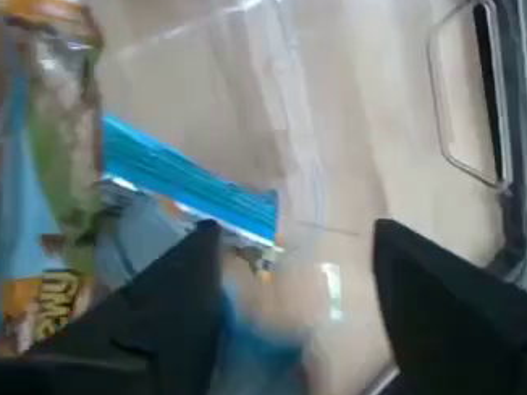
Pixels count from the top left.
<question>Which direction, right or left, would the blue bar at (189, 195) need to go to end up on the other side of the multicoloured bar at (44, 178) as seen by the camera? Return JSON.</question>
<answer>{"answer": "left"}</answer>
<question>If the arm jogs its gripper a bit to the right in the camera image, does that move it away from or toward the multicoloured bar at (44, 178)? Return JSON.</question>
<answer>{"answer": "away from"}</answer>
